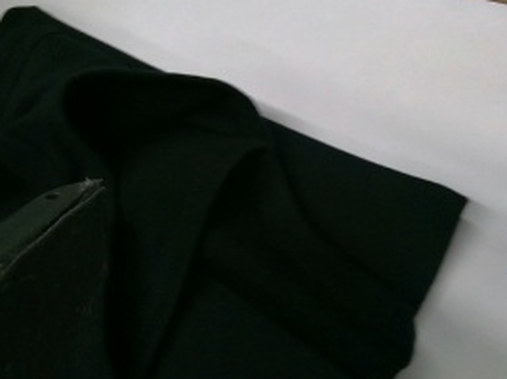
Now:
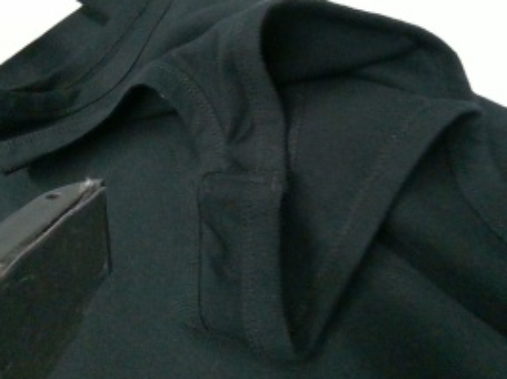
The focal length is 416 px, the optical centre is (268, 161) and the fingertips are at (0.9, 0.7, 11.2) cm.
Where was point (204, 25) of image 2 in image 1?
[39, 95]
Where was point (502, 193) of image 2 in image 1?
[295, 217]
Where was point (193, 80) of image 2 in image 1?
[35, 148]
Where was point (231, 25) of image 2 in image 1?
[48, 99]
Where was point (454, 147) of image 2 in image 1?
[254, 180]
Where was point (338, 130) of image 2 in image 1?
[158, 178]
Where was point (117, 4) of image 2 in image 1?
out of view
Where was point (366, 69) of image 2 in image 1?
[187, 118]
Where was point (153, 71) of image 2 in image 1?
out of view
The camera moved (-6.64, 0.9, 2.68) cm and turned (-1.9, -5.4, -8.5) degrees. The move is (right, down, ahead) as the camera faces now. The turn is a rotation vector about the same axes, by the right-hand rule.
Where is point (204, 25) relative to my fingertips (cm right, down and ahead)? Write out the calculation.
Same point in image 1: (39, 95)
Lens distortion: small
Without the rotation = (39, 95) rotated by (1.9, 5.4, 8.5) degrees = (99, 55)
Parallax in x = 99 − 204 = -105 px
Pixels from centre = 99 − 268 = -169 px
Depth = (focal length × move right − pixels from centre × move ahead) / parallax = (416 × (-6.64) − (-169) × 2.68) / (-105) = (-2762.24 − (-452.92)) / (-105) = -2309.32 / (-105) = 22.0 cm
Right of the camera = (x − centre x) × depth / focal length = (204 − 268) × 22.0 / 416 = -3.4 cm
Down from the camera = (y − centre y) × depth / focal length = (25 − 161) × 22.0 / 416 = -7.2 cm
Offset = (right, down, depth) − fingertips = (-3.4, -7.2, 22.0) − (0.9, 0.7, 11.2) = (-4.3, -7.9, 10.8) cm
Between the fingers? no
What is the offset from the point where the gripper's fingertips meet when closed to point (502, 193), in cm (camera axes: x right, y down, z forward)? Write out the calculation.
Same point in image 1: (295, 217)
Lens distortion: small
Without the rotation = (295, 217) rotated by (1.9, 5.4, 8.5) degrees = (327, 210)
Parallax in x = 327 − 502 = -175 px
Pixels from centre = 327 − 268 = 59 px
Depth = (focal length × move right − pixels from centre × move ahead) / parallax = (416 × (-6.64) − 59 × 2.68) / (-175) = (-2762.24 − 158.12) / (-175) = -2920.36 / (-175) = 16.7 cm
Right of the camera = (x − centre x) × depth / focal length = (502 − 268) × 16.7 / 416 = 9.4 cm
Down from the camera = (y − centre y) × depth / focal length = (193 − 161) × 16.7 / 416 = 1.3 cm
Offset = (right, down, depth) − fingertips = (9.4, 1.3, 16.7) − (0.9, 0.7, 11.2) = (8.5, 0.6, 5.5) cm
Between the fingers? no
